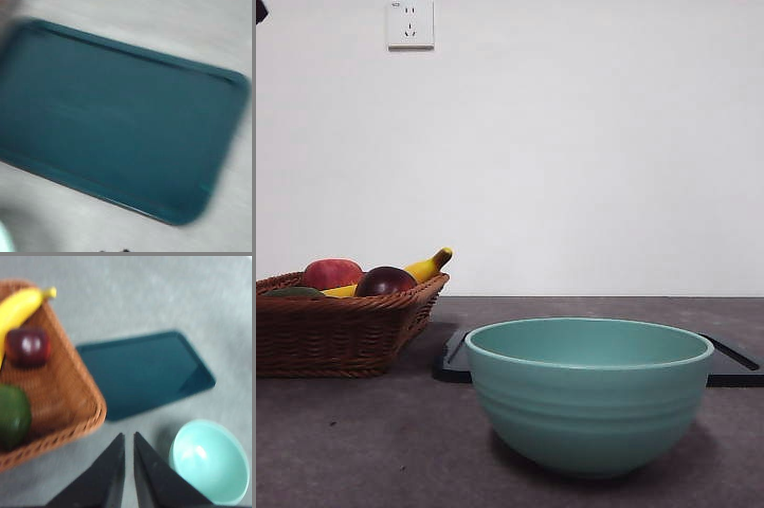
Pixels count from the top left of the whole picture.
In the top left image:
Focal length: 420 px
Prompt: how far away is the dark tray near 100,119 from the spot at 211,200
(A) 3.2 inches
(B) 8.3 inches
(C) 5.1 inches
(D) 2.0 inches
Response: (C) 5.1 inches

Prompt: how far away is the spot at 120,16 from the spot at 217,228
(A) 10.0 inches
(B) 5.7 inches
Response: (A) 10.0 inches

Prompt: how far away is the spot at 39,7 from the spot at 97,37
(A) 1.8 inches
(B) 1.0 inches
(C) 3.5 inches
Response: (C) 3.5 inches

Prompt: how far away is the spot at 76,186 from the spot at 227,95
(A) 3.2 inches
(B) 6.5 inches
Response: (B) 6.5 inches

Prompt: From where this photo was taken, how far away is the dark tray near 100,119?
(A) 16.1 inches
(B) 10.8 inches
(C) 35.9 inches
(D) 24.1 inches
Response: (A) 16.1 inches

